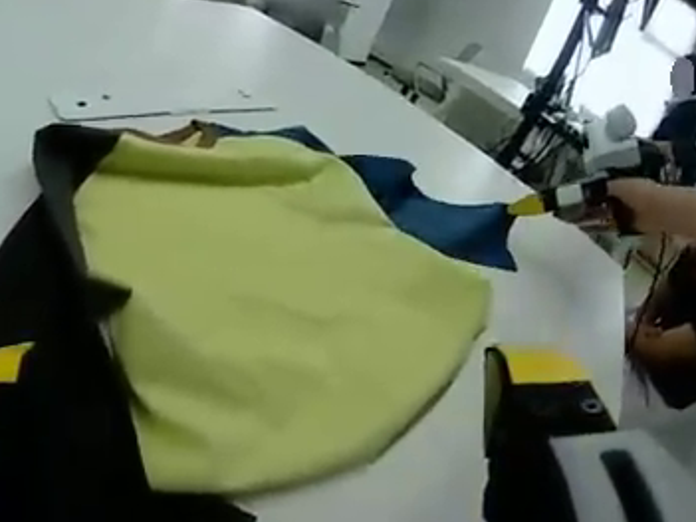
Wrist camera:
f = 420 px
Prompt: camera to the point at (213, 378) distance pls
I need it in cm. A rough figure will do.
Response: about 20 centimeters

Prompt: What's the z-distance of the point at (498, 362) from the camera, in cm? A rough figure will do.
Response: about 11 centimeters

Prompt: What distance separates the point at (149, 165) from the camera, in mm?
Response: about 299 millimeters

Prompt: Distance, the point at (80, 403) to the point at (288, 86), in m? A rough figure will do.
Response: about 0.58 meters

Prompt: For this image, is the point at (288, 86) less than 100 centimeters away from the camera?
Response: yes

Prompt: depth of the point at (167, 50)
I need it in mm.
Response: about 525 millimeters

